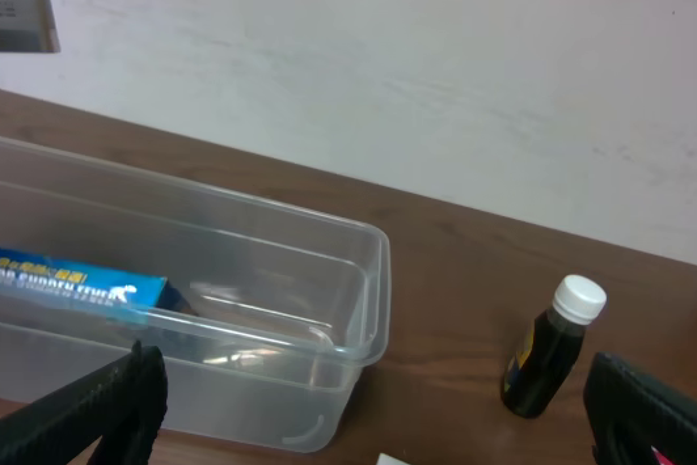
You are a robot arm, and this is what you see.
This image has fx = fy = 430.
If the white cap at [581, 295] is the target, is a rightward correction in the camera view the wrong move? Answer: no
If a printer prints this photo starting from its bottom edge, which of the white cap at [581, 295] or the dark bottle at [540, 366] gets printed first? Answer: the dark bottle
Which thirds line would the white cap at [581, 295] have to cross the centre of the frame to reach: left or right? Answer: left
